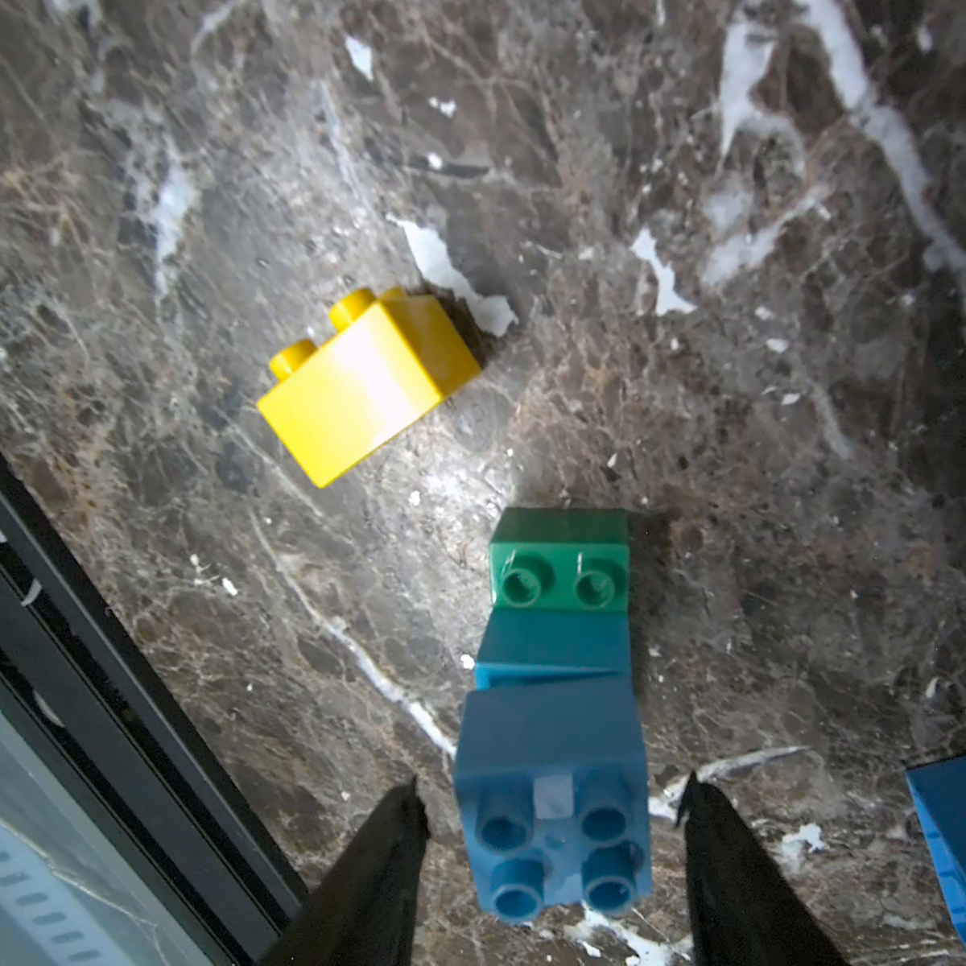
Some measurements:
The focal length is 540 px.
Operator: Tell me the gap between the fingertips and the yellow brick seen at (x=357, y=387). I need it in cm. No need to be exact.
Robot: 8 cm
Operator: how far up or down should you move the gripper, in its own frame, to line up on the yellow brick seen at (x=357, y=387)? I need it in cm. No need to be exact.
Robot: 6 cm up
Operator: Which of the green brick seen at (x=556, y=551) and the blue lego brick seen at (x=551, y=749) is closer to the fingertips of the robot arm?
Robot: The blue lego brick
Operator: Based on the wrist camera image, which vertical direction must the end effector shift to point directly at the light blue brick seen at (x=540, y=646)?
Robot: Up
